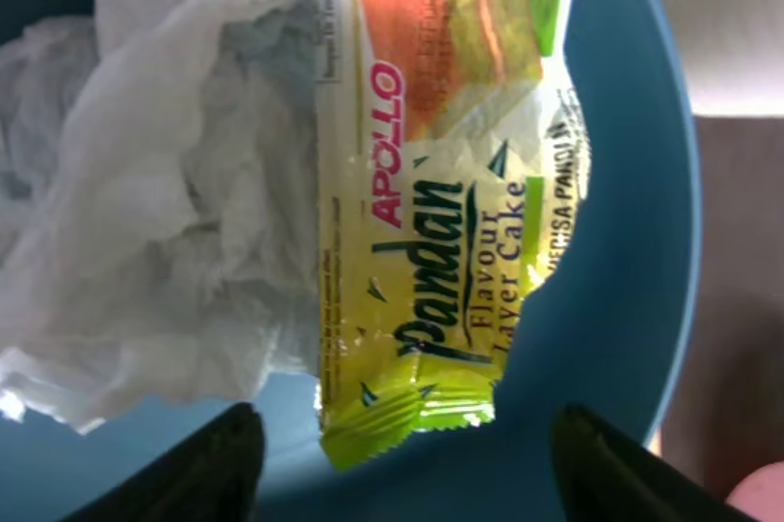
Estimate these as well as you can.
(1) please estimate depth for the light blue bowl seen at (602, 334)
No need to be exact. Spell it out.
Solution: One hundred fifteen millimetres.
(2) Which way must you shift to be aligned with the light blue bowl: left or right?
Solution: Right.
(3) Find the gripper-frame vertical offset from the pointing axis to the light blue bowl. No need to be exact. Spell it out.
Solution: Five millimetres up.
